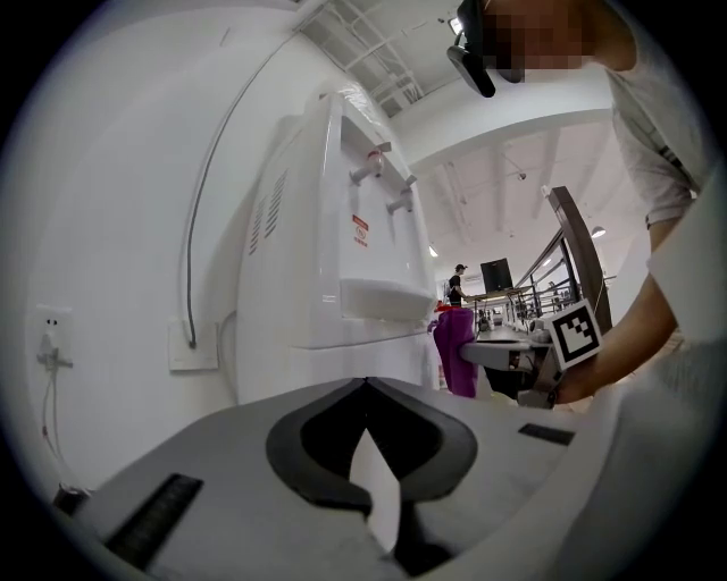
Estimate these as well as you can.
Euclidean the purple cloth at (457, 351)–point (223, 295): 42.5 cm
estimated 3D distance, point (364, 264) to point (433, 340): 20.6 cm
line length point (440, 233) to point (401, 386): 600.8 cm
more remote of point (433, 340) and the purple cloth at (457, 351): Point (433, 340)
